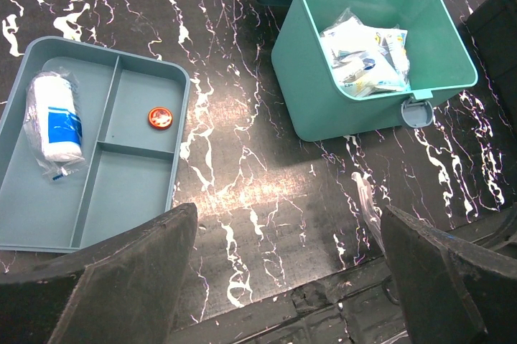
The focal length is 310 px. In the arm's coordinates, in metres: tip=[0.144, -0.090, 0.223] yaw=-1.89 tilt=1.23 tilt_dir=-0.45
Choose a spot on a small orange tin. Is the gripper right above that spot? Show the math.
Small orange tin: pixel (160, 117)
Where the gripper would land: (220, 250)
Error right in the picture ≈ -0.080 m
Error up in the picture ≈ 0.143 m
Picture right, in the arm's axes = (cos(yaw), sin(yaw)) = (cos(-1.89), sin(-1.89)) = (-0.314, -0.949)
Picture up, in the arm's axes = (-sin(yaw), cos(yaw)) = (0.949, -0.314)
Move = error right × picture right + error up × picture up = -0.080 × (-0.314, -0.949) + 0.143 × (0.949, -0.314) = (0.161, 0.031) m
New position = tip + move = (0.144, -0.090) + (0.161, 0.031) = (0.305, -0.059) m
Length of the move = √(0.161² + 0.031²) = 0.164 m
Lined up (within 0.02 m)? 0.164 ≥ 0.02, so no
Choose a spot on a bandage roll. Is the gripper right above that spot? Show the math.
Bandage roll: pixel (54, 125)
Where the gripper would land: (220, 250)
Error right in the picture ≈ -0.168 m
Error up in the picture ≈ 0.106 m
Picture right, in the arm's axes = (cos(yaw), sin(yaw)) = (cos(-1.89), sin(-1.89)) = (-0.314, -0.949)
Picture up, in the arm's axes = (-sin(yaw), cos(yaw)) = (0.949, -0.314)
Move = error right × picture right + error up × picture up = -0.168 × (-0.314, -0.949) + 0.106 × (0.949, -0.314) = (0.153, 0.126) m
New position = tip + move = (0.144, -0.090) + (0.153, 0.126) = (0.297, 0.036) m
Length of the move = √(0.153² + 0.126²) = 0.198 m
Lined up (within 0.02 m)? 0.198 ≥ 0.02, so no
